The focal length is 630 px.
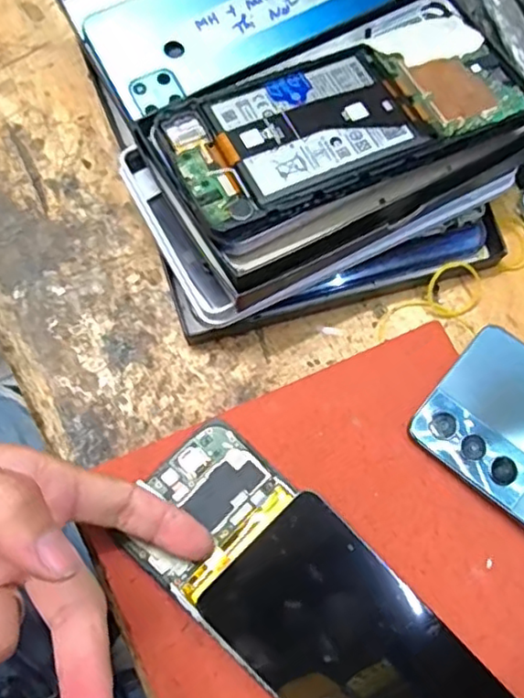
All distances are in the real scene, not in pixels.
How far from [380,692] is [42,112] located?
906 millimetres

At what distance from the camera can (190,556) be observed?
27.4 cm

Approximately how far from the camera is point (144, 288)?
334 millimetres

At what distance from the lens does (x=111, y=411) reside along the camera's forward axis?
0.313 m

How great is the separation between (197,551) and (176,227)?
6.11 inches

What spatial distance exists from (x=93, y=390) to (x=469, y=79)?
23.2cm

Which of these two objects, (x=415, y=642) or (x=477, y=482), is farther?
(x=415, y=642)

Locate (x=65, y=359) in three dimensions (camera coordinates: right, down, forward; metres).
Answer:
(-0.097, 0.006, 0.321)

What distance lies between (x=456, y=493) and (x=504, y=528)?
2.8cm

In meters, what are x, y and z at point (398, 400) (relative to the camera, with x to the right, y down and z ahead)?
(0.069, 0.026, 0.315)

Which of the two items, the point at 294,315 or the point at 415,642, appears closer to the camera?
the point at 294,315

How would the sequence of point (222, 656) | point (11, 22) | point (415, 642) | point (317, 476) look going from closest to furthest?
1. point (222, 656)
2. point (317, 476)
3. point (11, 22)
4. point (415, 642)

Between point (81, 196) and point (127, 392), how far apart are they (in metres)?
0.111

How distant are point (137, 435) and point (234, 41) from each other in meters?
0.212

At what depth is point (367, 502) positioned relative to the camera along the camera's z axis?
0.300m

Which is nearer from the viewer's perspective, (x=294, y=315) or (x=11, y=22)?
(x=294, y=315)

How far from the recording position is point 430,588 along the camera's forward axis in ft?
0.944

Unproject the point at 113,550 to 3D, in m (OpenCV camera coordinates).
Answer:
(-0.068, 0.093, 0.289)

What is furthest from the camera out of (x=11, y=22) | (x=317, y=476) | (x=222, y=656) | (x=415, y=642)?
(x=415, y=642)

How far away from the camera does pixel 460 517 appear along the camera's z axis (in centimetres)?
30.0

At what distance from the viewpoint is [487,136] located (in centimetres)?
29.0

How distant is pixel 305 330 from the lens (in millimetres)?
331

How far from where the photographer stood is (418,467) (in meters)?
0.307
